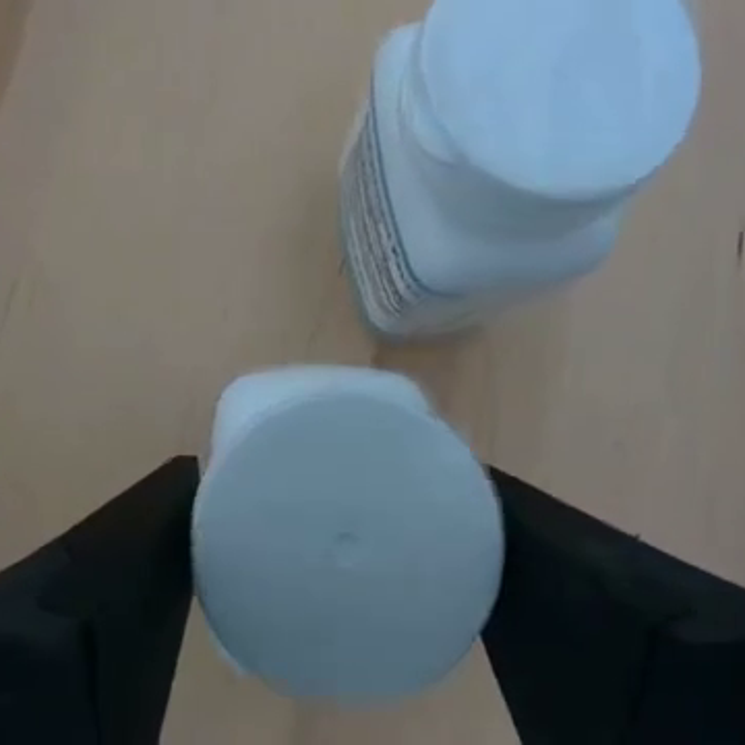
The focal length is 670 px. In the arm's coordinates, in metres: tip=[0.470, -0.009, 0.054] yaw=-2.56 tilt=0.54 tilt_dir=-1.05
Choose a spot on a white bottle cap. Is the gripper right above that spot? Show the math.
White bottle cap: at (346, 514)
Going straight down, the gripper lands at: (337, 495)
Error right in the image ≈ -0.002 m
Error up in the image ≈ -0.003 m
Image right, in the arm's axes = (cos(yaw), sin(yaw)) = (cos(-2.56), sin(-2.56)) = (-0.836, -0.549)
Image up, in the arm's axes = (-sin(yaw), cos(yaw)) = (0.549, -0.836)
Move = error right * image right + error up * image up = -0.002 * (-0.836, -0.549) + (-0.003) * (0.549, -0.836) = (0.000, 0.004) m
Target = tip + move = (0.470, -0.009) + (0.000, 0.004) = (0.470, -0.005) m
Distance to move = sqrt(0.000^2 + 0.004^2) = 0.004 m
Lined up (within 0.02 m)? 0.004 < 0.02, so yes
